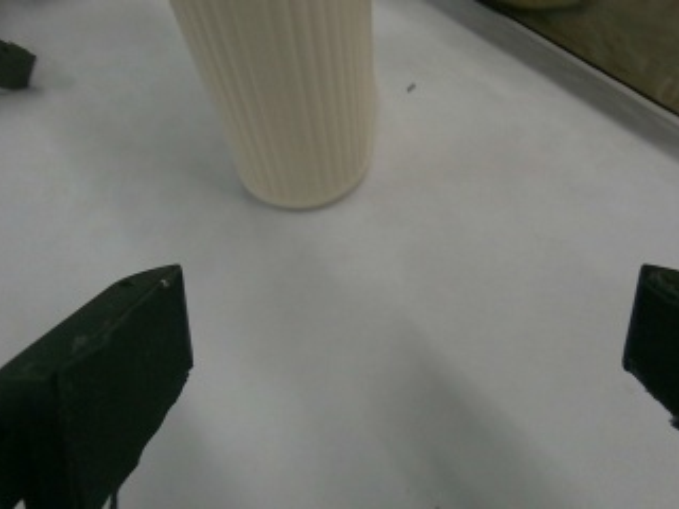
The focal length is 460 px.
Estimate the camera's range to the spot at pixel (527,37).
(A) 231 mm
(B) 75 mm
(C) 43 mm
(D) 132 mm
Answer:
(A) 231 mm
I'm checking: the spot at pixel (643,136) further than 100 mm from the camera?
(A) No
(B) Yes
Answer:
(B) Yes
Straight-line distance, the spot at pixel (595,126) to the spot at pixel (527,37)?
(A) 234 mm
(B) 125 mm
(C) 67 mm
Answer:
(C) 67 mm
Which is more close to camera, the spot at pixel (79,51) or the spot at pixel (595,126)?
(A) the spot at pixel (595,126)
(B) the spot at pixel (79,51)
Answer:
(A) the spot at pixel (595,126)
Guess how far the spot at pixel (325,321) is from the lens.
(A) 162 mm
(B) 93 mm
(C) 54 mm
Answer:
(A) 162 mm
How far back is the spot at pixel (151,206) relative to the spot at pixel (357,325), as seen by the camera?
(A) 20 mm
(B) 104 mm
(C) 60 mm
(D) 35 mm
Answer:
(D) 35 mm
